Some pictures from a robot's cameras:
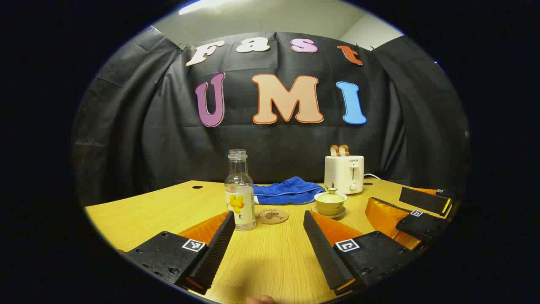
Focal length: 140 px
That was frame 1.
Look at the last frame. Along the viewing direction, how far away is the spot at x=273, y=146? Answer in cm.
64.5 centimetres.
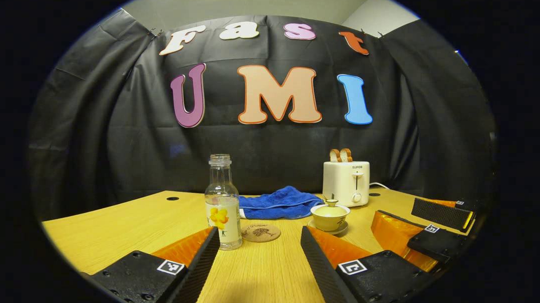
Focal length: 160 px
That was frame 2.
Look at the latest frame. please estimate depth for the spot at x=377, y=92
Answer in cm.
65.4 centimetres.
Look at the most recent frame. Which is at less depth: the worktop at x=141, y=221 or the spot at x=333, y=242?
The spot at x=333, y=242.
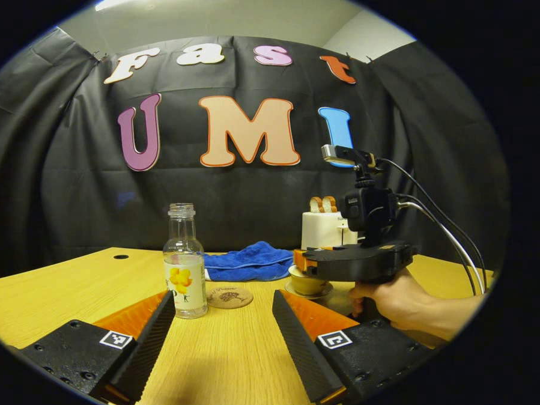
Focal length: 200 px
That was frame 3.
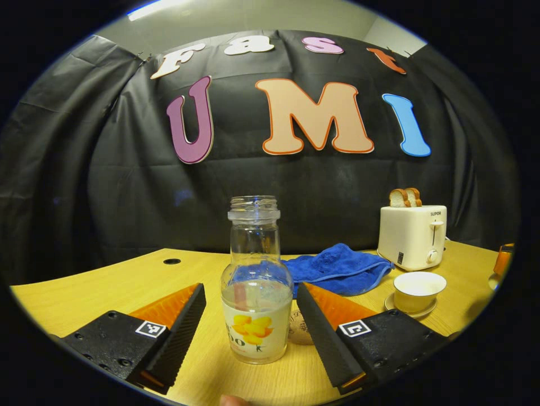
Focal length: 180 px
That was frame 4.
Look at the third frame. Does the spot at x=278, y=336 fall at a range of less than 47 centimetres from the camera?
Yes.
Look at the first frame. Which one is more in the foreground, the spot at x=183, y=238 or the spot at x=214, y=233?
The spot at x=183, y=238.
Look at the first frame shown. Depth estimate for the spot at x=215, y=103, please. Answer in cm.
59.7 centimetres.
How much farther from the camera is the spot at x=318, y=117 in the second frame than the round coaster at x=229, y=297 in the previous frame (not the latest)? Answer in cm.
32.6 centimetres.
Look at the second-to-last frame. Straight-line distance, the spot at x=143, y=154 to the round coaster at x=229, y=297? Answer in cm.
57.1 centimetres.
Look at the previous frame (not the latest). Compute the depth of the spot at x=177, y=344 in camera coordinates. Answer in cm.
15.5 centimetres.
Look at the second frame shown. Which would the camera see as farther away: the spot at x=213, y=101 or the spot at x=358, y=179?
The spot at x=213, y=101.
